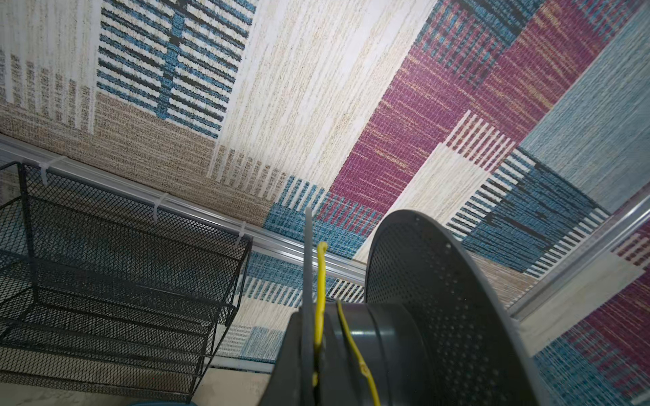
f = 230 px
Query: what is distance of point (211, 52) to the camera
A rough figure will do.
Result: Its depth is about 30cm.
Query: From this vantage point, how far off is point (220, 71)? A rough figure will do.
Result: Depth: 31cm.
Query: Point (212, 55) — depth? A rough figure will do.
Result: Maybe 30cm.
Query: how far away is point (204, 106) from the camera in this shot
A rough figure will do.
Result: Looks like 33cm.
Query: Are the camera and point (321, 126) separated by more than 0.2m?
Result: yes
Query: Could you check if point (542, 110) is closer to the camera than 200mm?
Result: no
